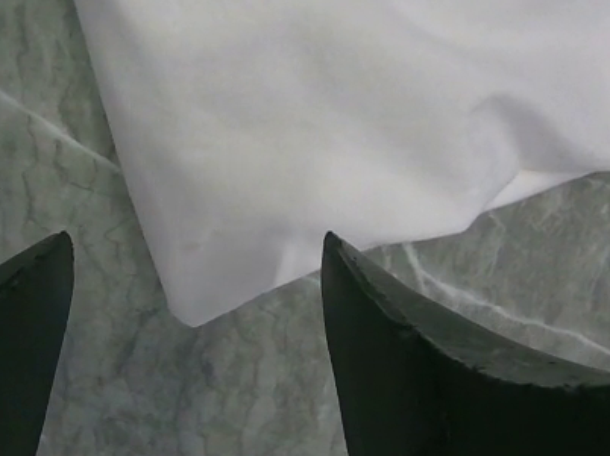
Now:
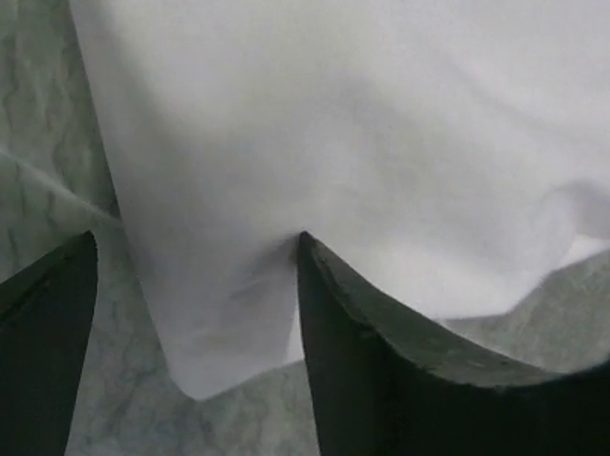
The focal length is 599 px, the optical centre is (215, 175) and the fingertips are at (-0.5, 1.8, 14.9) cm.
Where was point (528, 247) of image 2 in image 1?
[470, 165]
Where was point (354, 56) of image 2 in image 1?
[300, 1]
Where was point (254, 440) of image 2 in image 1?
[251, 383]
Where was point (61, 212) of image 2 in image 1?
[67, 158]
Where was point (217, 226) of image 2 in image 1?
[201, 163]
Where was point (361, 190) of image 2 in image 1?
[321, 120]
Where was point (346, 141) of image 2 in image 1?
[304, 77]
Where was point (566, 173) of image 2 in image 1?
[491, 95]
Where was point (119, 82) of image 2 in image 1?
[111, 38]
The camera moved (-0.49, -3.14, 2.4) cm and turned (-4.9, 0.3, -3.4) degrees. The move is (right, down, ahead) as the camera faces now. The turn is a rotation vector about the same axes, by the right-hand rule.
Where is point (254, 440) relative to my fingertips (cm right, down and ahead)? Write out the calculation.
Same point in image 1: (251, 383)
Lens distortion: small
With the camera's turn undone = (251, 383) rotated by (4.9, -0.3, 3.4) degrees = (236, 329)
Parallax in y = 329 - 440 = -111 px
Pixels from centre = 329 - 175 = 154 px
Depth = (focal length * move down - pixels from centre * move ahead) / parallax = (599 * (-3.14) - 154 * 2.4) / (-111) = (-1880.86 - 369.6) / (-111) = -2250.46 / (-111) = 20.3 cm
Right of the camera = (x - centre x) * depth / focal length = (254 - 215) * 20.3 / 599 = 1.3 cm
Down from the camera = (y - centre y) * depth / focal length = (440 - 175) * 20.3 / 599 = 9.0 cm
Offset = (right, down, depth) - fingertips = (1.3, 9.0, 20.3) - (-0.5, 1.8, 14.9) = (1.8, 7.2, 5.4) cm
Would closing now pinch that exact spot? no
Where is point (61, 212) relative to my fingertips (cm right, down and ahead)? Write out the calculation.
Same point in image 1: (67, 158)
Lens distortion: small
With the camera's turn undone = (67, 158) rotated by (4.9, -0.3, 3.4) degrees = (65, 98)
Parallax in y = 98 - 212 = -114 px
Pixels from centre = 98 - 175 = -77 px
Depth = (focal length * move down - pixels from centre * move ahead) / parallax = (599 * (-3.14) - (-77) * 2.4) / (-114) = (-1880.86 - (-184.8)) / (-114) = -1696.06 / (-114) = 14.9 cm
Right of the camera = (x - centre x) * depth / focal length = (61 - 215) * 14.9 / 599 = -3.8 cm
Down from the camera = (y - centre y) * depth / focal length = (212 - 175) * 14.9 / 599 = 0.9 cm
Offset = (right, down, depth) - fingertips = (-3.8, 0.9, 14.9) - (-0.5, 1.8, 14.9) = (-3.3, -0.9, 0.0) cm
Would closing now pinch that exact spot? maybe
